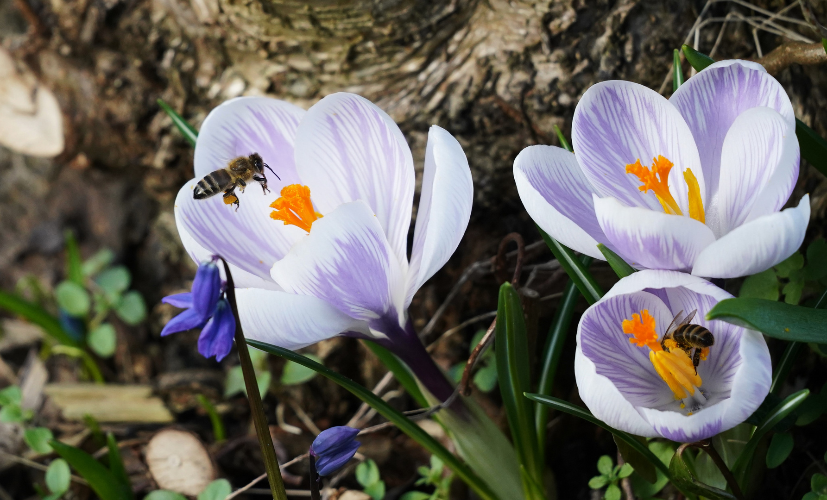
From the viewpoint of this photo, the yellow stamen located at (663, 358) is 0.16 meters away.
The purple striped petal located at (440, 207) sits 0.16 meters from the camera.
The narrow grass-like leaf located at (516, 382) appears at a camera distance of 0.18 meters.
